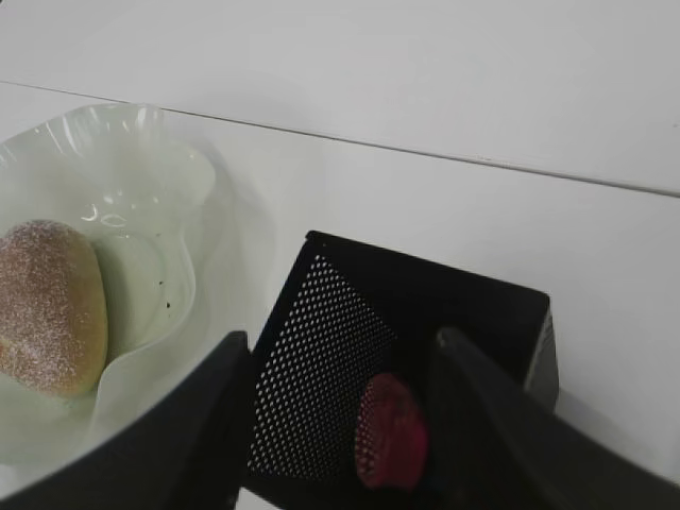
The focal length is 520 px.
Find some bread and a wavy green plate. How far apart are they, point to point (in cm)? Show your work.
Bread: pixel (48, 303), depth ~ 26.7 cm
Wavy green plate: pixel (139, 149), depth ~ 33.1 cm
Gap across the image ~ 9.1 cm
Depth gap = 33.1 - 26.7 = 6.4 cm
Straight-line distance = sqrt(gap across the image**2 + depth gap**2) = sqrt(9.1**2 + 6.4**2) = 11.1 cm
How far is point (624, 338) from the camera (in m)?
0.21
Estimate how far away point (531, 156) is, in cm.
26.5
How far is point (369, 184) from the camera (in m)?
0.30
